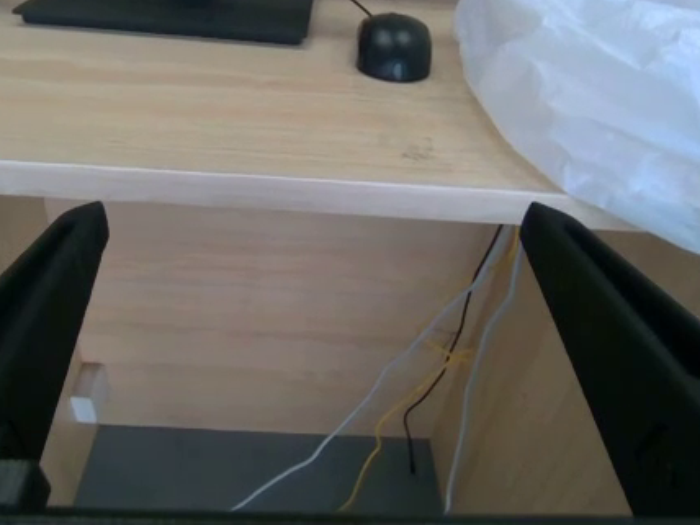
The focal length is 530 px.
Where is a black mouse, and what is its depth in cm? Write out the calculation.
Pixel: (394, 56)
Edge pixels: (358, 47), (430, 47)
Span in the image = 430 − 358 = 72 px
Real span ≈ 5.0 cm
Depth = focal length × real span / span in the image = 530 × 5.0 / 72 = 36.8 cm
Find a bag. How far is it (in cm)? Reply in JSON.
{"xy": [633, 74], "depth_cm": 21.4}
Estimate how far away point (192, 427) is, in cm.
111.6
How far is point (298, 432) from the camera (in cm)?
112.0
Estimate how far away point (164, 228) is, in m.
0.819
